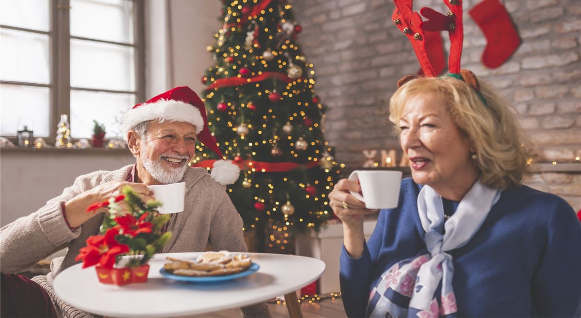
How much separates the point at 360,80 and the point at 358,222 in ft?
10.5

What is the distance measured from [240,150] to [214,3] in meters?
1.74

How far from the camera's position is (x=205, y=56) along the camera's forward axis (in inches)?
170

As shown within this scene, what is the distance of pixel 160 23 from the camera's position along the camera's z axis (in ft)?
13.3

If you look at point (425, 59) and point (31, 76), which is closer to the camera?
point (425, 59)

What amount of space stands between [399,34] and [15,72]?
9.63 feet

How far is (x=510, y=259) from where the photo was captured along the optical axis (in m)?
1.14

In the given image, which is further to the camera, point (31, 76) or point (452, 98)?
point (31, 76)

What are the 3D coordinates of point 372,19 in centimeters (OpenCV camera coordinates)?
(70, -120, 418)

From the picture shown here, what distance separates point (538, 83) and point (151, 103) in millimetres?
2623

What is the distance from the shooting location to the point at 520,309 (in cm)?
113

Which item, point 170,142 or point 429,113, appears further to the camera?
point 170,142

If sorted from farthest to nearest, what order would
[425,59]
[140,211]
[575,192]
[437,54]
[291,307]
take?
[437,54], [575,192], [425,59], [291,307], [140,211]

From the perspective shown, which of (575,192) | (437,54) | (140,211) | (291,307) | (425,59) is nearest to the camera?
(140,211)

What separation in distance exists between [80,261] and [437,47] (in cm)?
310

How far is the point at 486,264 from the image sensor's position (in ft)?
3.77

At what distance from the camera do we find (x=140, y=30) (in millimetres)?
4137

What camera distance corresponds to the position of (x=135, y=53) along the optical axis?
4129mm

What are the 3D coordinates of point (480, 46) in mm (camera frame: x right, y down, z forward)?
(1381, -820, 3547)

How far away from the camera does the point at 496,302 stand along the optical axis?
3.68 ft

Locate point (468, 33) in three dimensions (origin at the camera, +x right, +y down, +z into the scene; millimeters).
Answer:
(1318, -929, 3615)

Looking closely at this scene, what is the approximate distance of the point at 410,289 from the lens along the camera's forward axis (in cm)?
122

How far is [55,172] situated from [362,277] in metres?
2.87
